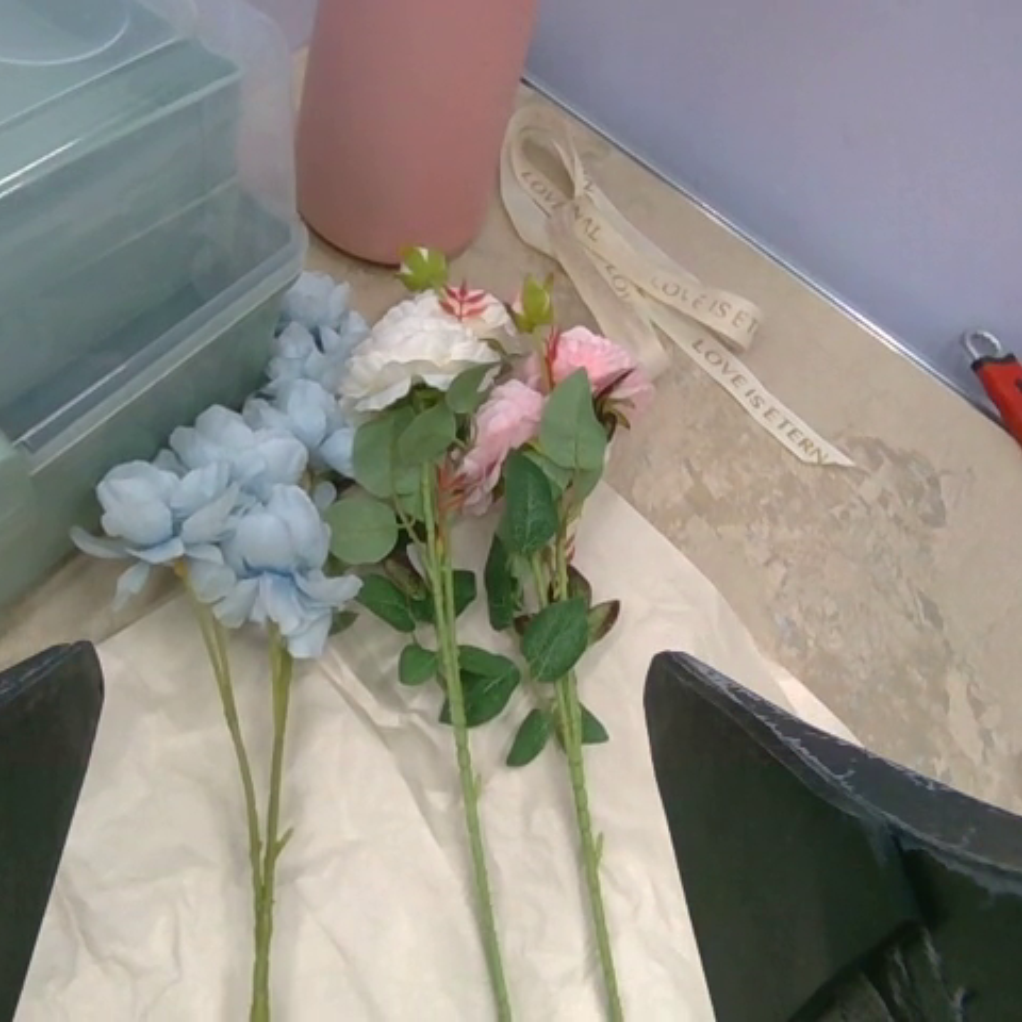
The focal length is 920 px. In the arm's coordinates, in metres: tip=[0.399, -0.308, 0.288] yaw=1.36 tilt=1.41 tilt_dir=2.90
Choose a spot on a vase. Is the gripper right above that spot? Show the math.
Vase: at (414, 69)
Where the gripper would land: (282, 930)
Error right in the picture ≈ 0.027 m
Error up in the picture ≈ 0.374 m
Picture right, in the arm's axes = (cos(yaw), sin(yaw)) = (cos(1.36), sin(1.36)) = (0.209, 0.978)
Picture up, in the arm's axes = (-sin(yaw), cos(yaw)) = (-0.978, 0.209)
Move = error right · picture right + error up · picture up = 0.027 · (0.209, 0.978) + 0.374 · (-0.978, 0.209) = (-0.360, 0.105) m
Target = tip + move = (0.399, -0.308) + (-0.360, 0.105) = (0.039, -0.203) m
Distance to move = √((-0.360)² + 0.105²) = 0.375 m
Lined up (within 0.02 m)? 0.375 ≥ 0.02, so no
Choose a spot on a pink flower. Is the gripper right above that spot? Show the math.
Pink flower: at (507, 420)
Where the gripper would land: (282, 930)
Error right in the picture ≈ 0.088 m
Error up in the picture ≈ 0.222 m
Picture right, in the arm's axes = (cos(yaw), sin(yaw)) = (cos(1.36), sin(1.36)) = (0.209, 0.978)
Picture up, in the arm's axes = (-sin(yaw), cos(yaw)) = (-0.978, 0.209)
Move = error right · picture right + error up · picture up = 0.088 · (0.209, 0.978) + 0.222 · (-0.978, 0.209) = (-0.199, 0.132) m
Target = tip + move = (0.399, -0.308) + (-0.199, 0.132) = (0.200, -0.176) m
Distance to move = √((-0.199)² + 0.132²) = 0.239 m
Lined up (within 0.02 m)? 0.239 ≥ 0.02, so no
